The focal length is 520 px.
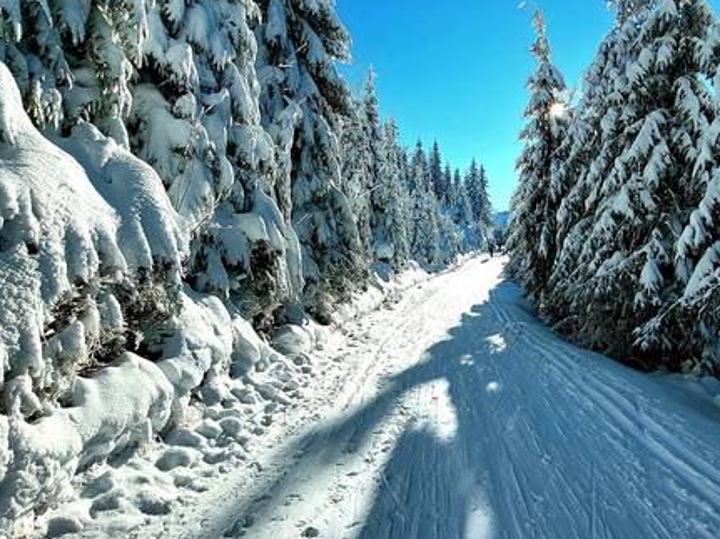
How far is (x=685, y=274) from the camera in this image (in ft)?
31.8

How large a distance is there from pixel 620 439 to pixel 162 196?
6.26 metres

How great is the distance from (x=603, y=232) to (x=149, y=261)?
35.0ft

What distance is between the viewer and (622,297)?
11.6m

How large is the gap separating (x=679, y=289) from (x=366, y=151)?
19437mm

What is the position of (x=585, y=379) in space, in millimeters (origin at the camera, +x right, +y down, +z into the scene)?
(4169, 2032, 9054)

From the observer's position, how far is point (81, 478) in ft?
16.7

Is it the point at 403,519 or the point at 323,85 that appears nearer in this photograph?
the point at 403,519

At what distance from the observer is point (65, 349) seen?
4.82 m

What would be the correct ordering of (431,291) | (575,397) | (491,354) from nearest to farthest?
(575,397), (491,354), (431,291)

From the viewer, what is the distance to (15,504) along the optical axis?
3.98 meters

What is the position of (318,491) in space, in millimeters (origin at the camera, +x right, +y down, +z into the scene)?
(-354, 2117, 5189)

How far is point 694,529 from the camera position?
13.4 ft

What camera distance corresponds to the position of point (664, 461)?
5482 millimetres

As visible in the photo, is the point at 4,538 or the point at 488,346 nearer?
the point at 4,538

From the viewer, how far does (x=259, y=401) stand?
313 inches

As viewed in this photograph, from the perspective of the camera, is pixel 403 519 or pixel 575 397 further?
pixel 575 397

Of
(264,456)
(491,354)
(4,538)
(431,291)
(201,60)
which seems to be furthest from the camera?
(431,291)

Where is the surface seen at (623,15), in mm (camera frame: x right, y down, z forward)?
(8146, -7858, 14436)

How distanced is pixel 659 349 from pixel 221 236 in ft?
33.3

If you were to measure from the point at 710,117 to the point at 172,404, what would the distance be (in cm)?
1126

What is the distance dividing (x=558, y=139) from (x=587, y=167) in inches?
218

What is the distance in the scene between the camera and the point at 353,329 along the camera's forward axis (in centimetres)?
1503
